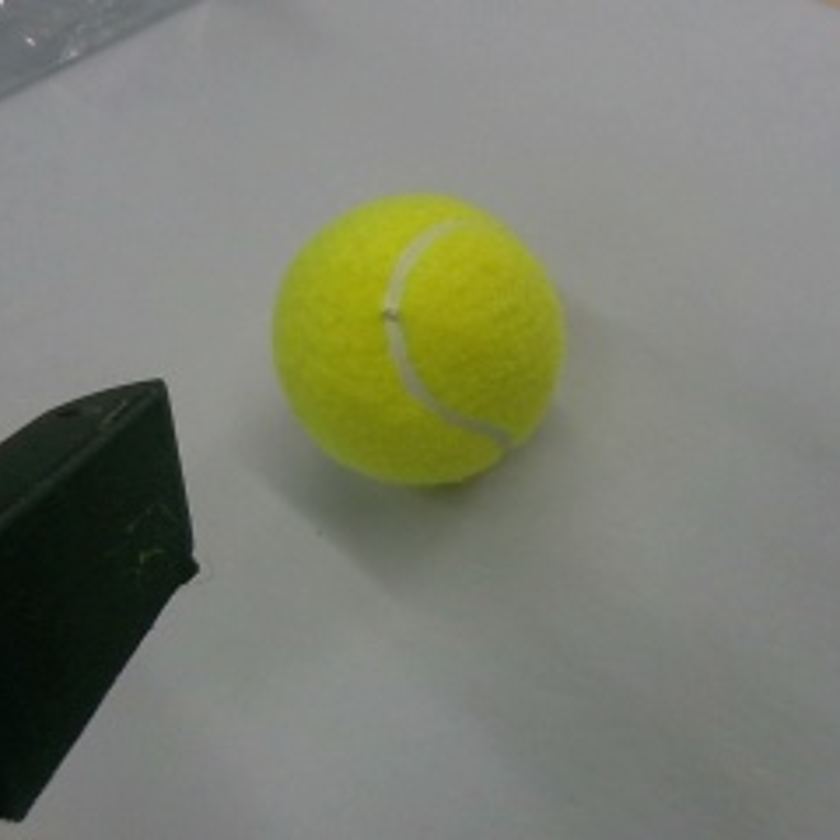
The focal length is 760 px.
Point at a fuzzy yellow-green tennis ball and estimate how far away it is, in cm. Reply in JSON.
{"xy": [418, 323], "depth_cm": 14.7}
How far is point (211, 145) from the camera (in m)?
0.281
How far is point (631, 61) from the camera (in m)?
0.302
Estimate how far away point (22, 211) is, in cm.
26.4
